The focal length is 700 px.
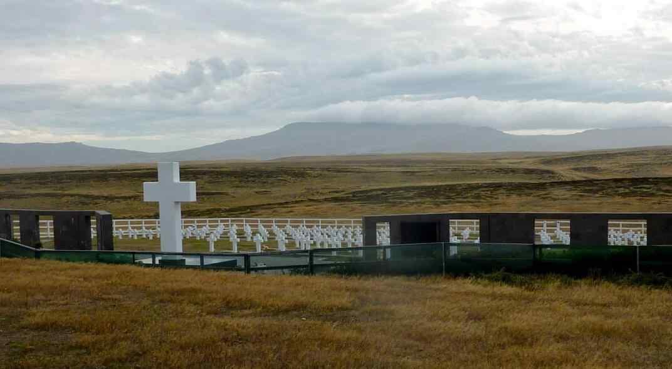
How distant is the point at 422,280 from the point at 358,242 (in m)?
17.6

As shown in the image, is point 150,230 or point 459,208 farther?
point 459,208

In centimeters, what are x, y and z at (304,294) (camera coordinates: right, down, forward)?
(-65, 226, 1431)

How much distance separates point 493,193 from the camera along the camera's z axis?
75.5 metres

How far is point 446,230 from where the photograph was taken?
2325 centimetres

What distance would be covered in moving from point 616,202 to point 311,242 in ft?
126

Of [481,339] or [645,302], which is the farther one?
[645,302]

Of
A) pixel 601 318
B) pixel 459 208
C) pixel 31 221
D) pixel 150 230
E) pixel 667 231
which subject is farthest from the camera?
pixel 459 208

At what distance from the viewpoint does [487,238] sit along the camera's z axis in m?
22.8

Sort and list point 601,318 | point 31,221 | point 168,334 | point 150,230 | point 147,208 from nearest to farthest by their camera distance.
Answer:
point 168,334 < point 601,318 < point 31,221 < point 150,230 < point 147,208

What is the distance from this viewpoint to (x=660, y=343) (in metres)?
11.4

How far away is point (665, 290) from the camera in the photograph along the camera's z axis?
53.5 feet

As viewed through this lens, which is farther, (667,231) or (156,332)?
(667,231)

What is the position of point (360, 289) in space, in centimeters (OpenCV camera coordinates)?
(54, 235, 1555)

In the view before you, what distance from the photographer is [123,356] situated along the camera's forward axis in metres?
9.20

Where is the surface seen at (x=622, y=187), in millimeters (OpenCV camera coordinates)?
(30639, 268, 74500)

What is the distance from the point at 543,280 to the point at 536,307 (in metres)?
3.64

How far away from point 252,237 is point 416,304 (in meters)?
26.8

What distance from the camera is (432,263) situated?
60.2ft

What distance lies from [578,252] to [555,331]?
6787 mm

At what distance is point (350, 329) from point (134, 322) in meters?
3.48

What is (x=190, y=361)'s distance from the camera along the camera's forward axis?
908 centimetres

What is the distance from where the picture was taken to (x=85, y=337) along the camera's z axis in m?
9.98
